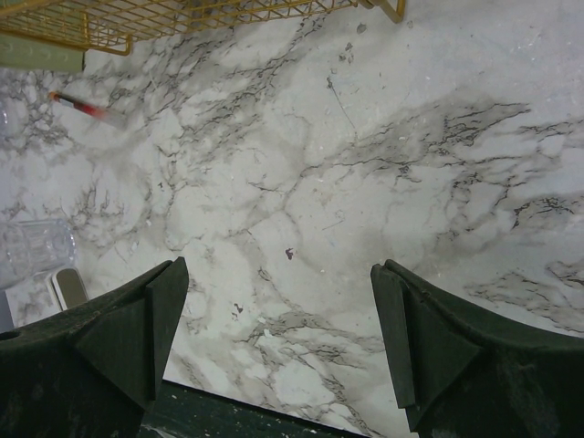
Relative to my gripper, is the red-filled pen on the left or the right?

That's left.

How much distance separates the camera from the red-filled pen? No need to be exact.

Estimated at 37 cm.

